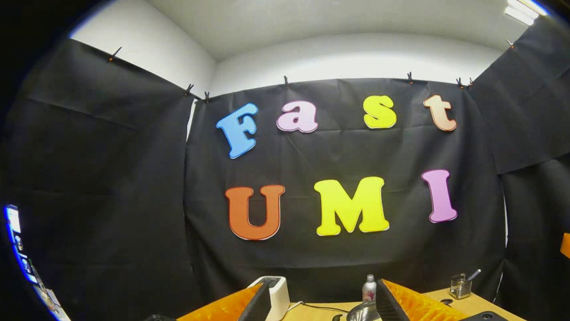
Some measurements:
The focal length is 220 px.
Prompt: i need the depth for pixel (320, 93)
Measure in inches. Number only.
Response: 49.5

Prompt: For my depth test, please say which of pixel (269, 98) and pixel (171, 199) is the farther object.
Response: pixel (269, 98)

Prompt: How far from pixel (226, 47) is pixel (171, 199)? Measure in inches. Number only.
Response: 90.7

Prompt: Work out how far pixel (226, 47) is from the camera's viewpoint. Measure in inches. Number only.
Response: 91.3

Prompt: please estimate depth for pixel (309, 129)
Measure in inches. Number only.
Response: 45.2

Prompt: What's the camera's distance to pixel (284, 203)? Measure in inches. Number only.
Response: 39.6

Prompt: Pixel (457, 154) closer than 20 in to the lens?
Response: no

Prompt: How far off is pixel (269, 98) from pixel (320, 93)? Measure in inches. Number only.
Response: 12.2

